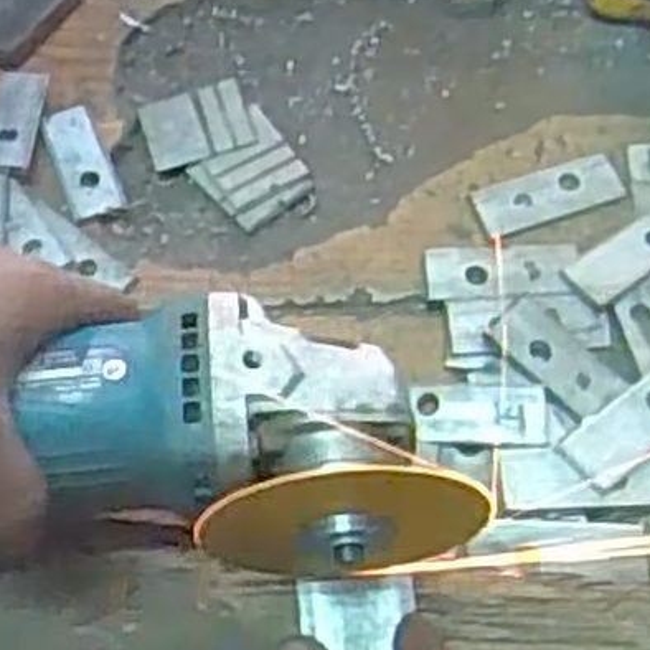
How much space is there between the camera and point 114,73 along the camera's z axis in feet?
1.898

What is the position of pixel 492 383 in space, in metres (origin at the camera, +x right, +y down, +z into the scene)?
(0.067, 0.023, 0.487)

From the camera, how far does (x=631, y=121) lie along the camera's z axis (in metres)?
0.560

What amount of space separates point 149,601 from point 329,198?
21.5cm

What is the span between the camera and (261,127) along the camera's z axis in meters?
0.564

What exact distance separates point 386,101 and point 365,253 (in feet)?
0.324

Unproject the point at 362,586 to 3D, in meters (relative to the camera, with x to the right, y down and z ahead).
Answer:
(0.013, 0.089, 0.418)

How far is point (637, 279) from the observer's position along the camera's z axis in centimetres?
51.2

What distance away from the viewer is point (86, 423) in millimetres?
368

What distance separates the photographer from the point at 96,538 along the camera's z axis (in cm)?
42.8

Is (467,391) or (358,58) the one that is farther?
(358,58)

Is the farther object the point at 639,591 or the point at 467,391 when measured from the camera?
the point at 467,391

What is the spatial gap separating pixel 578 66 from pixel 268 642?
327 mm

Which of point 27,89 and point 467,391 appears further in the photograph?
point 27,89

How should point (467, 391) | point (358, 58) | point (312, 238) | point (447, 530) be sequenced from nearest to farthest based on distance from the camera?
1. point (447, 530)
2. point (467, 391)
3. point (312, 238)
4. point (358, 58)

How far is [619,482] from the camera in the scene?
0.468 metres

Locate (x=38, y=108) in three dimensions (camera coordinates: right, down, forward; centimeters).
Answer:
(-13.6, -10.3, 55.9)

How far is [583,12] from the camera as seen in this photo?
59.8 cm

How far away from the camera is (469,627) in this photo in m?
0.416

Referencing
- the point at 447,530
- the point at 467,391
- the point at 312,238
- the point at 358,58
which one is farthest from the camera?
the point at 358,58

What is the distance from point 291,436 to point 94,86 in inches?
10.61

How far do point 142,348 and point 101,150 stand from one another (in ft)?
0.670

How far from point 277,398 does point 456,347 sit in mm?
149
